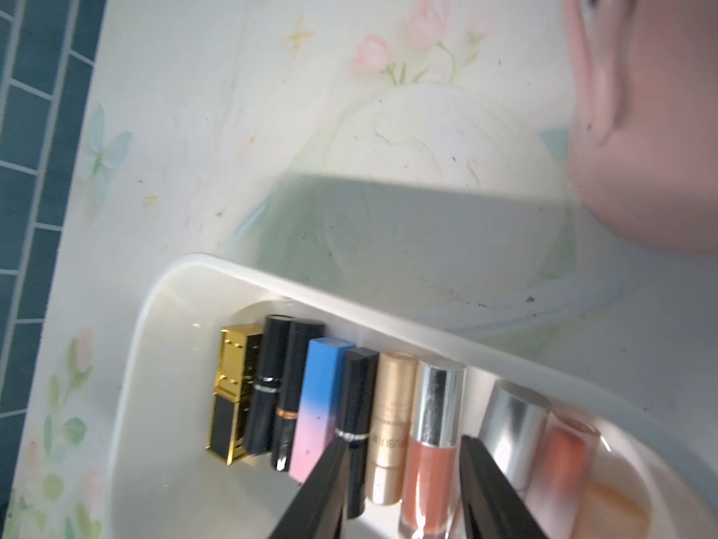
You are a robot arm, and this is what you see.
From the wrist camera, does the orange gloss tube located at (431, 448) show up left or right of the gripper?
right
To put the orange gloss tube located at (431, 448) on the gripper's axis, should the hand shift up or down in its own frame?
down
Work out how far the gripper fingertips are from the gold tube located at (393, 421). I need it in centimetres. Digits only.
5.1
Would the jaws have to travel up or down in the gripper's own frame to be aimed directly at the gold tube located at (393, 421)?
down
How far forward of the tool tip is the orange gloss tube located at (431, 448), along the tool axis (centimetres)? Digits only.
2.7
